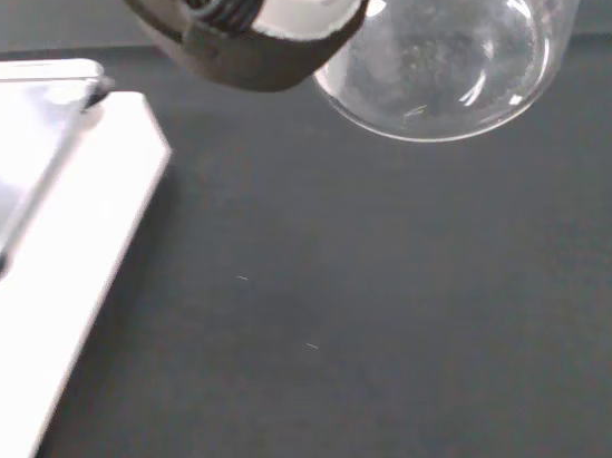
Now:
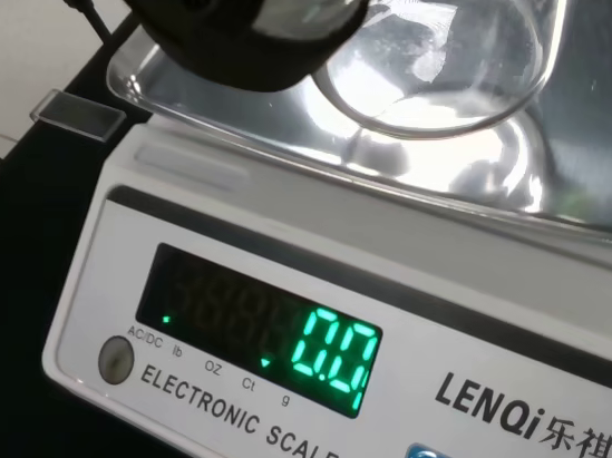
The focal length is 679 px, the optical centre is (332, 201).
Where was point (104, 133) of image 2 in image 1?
out of view
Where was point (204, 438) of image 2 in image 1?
out of view
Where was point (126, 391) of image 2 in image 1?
out of view
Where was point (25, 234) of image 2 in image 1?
out of view
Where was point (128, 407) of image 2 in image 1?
out of view
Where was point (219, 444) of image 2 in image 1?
out of view
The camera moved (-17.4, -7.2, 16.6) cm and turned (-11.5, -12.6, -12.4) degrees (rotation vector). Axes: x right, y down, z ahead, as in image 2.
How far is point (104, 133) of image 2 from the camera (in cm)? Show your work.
In image 1: out of view, so can't triangulate
Depth by eye: about 29.4 cm
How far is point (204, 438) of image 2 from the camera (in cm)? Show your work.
In image 1: out of view, so can't triangulate
Depth by eye: about 18.5 cm
